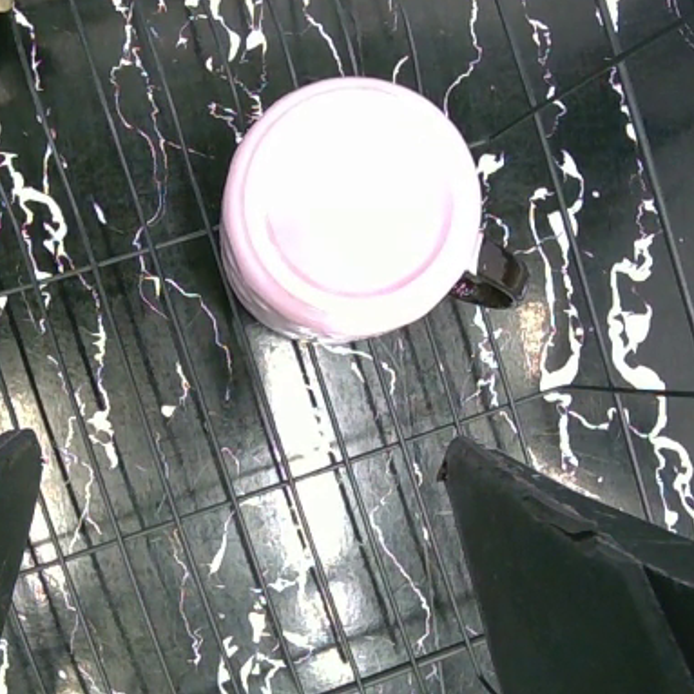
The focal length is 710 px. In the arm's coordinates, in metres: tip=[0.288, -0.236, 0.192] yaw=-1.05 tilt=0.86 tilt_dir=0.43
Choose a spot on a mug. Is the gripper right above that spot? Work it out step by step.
Mug: at (350, 227)
Where the gripper would land: (209, 397)
Offset right in the image ≈ 0.038 m
Offset up in the image ≈ 0.061 m
Image right, in the arm's axes = (cos(yaw), sin(yaw)) = (cos(-1.05), sin(-1.05)) = (0.498, -0.867)
Image up, in the arm's axes = (-sin(yaw), cos(yaw)) = (0.867, 0.498)
Move = offset right × image right + offset up × image up = 0.038 × (0.498, -0.867) + 0.061 × (0.867, 0.498) = (0.072, -0.003) m
New position = tip + move = (0.288, -0.236) + (0.072, -0.003) = (0.360, -0.239) m
Distance to move = √(0.072² + (-0.003)²) = 0.072 m
Lined up (within 0.02 m)? 0.072 ≥ 0.02, so no
